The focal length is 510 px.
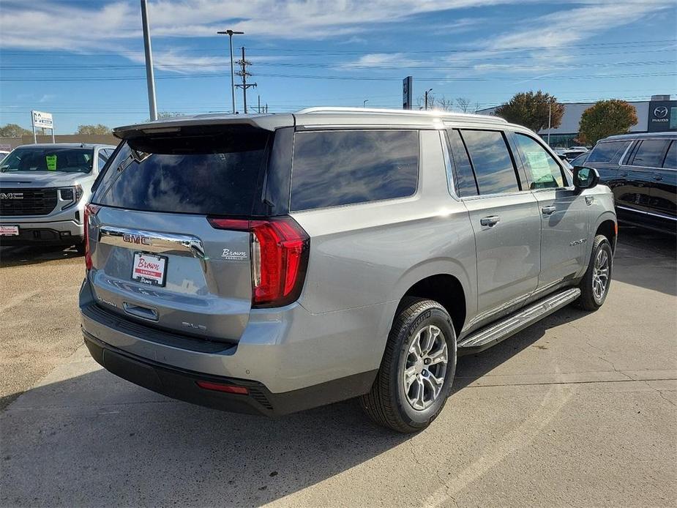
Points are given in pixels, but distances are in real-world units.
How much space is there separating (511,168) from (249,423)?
2723 mm

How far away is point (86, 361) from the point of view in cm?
421

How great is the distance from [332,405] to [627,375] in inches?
91.0

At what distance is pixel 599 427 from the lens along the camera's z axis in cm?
317

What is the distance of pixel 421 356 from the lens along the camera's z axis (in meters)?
3.07

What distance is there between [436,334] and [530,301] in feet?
4.85

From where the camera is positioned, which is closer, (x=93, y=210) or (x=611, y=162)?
(x=93, y=210)

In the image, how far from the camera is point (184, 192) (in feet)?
8.51

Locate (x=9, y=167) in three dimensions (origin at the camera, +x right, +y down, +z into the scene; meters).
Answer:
(-5.89, -1.55, 9.12)

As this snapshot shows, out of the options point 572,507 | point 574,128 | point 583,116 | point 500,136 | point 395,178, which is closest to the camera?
point 572,507

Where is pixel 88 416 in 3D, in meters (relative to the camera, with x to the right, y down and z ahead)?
(-1.64, 1.07, 3.34)

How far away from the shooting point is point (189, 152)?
2.70 meters

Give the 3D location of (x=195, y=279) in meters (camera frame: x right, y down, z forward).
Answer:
(-0.69, 0.13, 2.48)

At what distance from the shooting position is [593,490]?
2.58 meters

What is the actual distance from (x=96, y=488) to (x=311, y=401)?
120cm

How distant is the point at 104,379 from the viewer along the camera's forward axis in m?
3.88

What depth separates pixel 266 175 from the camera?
2.40 meters

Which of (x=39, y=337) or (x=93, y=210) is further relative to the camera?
(x=39, y=337)

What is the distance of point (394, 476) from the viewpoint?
2713 mm

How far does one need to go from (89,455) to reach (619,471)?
2933 mm

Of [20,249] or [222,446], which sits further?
[20,249]

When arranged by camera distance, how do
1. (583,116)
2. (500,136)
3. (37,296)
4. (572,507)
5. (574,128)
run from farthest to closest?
(574,128) → (583,116) → (37,296) → (500,136) → (572,507)

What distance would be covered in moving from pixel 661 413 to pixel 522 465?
1.25 meters
